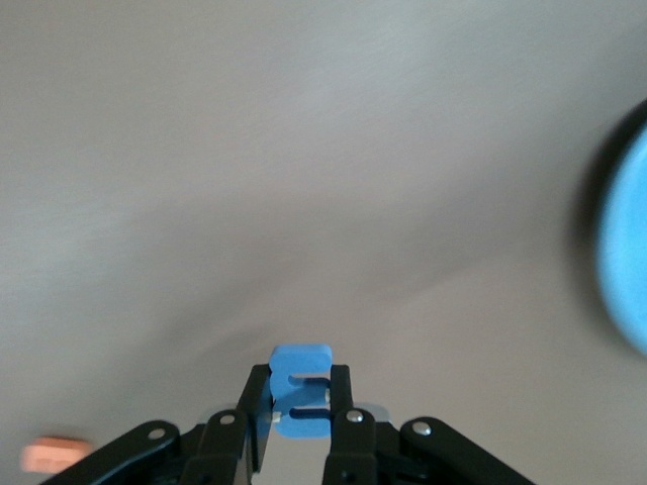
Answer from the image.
### How far is the spot at pixel x=557, y=15 from me, looking through this camera?
about 8.6 inches

### Checking: how far is the spot at pixel x=66, y=430 from my camera right now?
about 9.9 inches

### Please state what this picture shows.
The picture shows a black gripper holding a small blue letter-shaped piece above a plain grey surface, with a blue rounded object and an orange block partly visible nearby.

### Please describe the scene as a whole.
A black two-fingered gripper reaches in from the bottom of the view and holds a chunky blue piece shaped like a letter between its fingertips. The surface beyond is plain, greyish and softly shaded. A bright blue rounded object is cut off by the right edge, and a small orange block lies at the lower left.

### Does the gap between the lens and the spot at pixel x=538, y=38 exceed 20 inches?
no

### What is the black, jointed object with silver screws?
It is a two-fingered gripper.

### Give me the range from the camera to the small chunky blue letter at x=301, y=404.
about 6.0 inches

